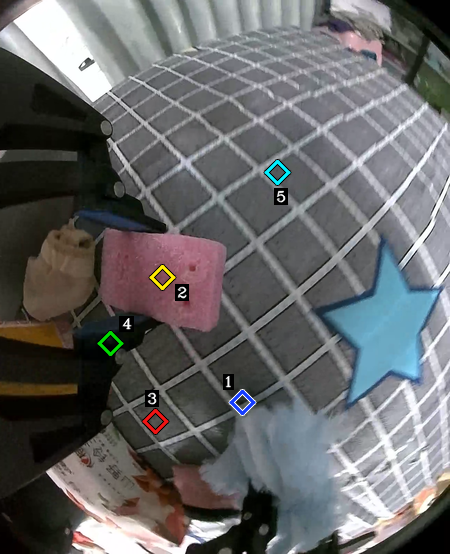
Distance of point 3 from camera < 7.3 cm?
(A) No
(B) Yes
(A) No
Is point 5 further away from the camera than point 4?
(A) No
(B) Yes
(B) Yes
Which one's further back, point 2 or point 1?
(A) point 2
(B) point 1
(B) point 1
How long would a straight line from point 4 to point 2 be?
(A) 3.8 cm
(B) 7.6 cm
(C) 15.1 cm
(A) 3.8 cm
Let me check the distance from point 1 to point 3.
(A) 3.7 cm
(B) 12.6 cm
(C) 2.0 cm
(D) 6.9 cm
(D) 6.9 cm
